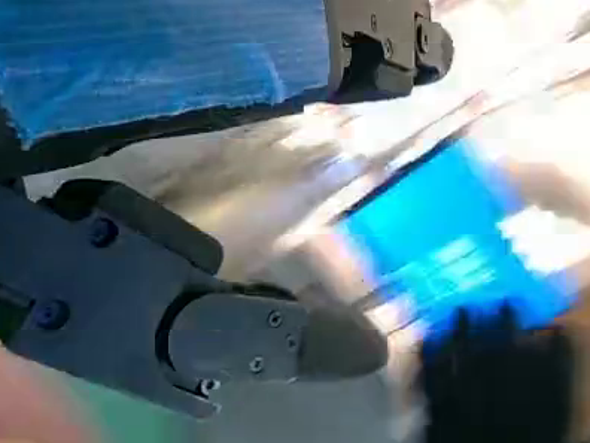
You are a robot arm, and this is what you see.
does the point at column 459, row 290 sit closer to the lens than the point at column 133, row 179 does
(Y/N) Y
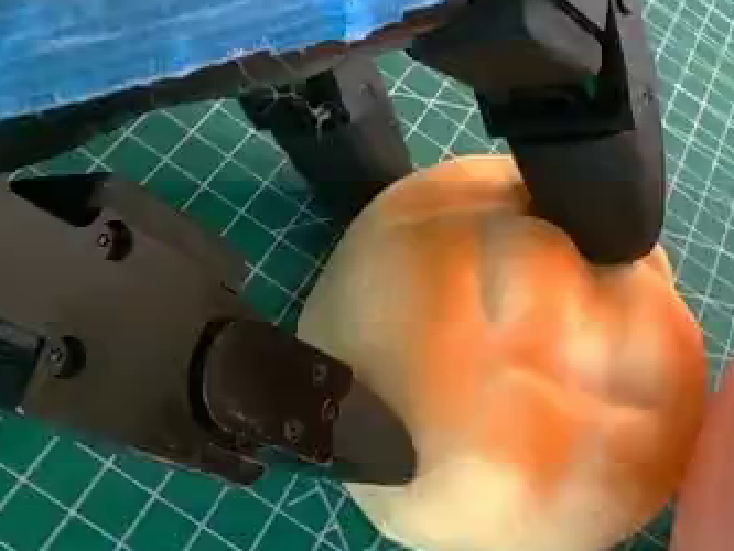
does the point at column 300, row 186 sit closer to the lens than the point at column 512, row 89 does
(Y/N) N
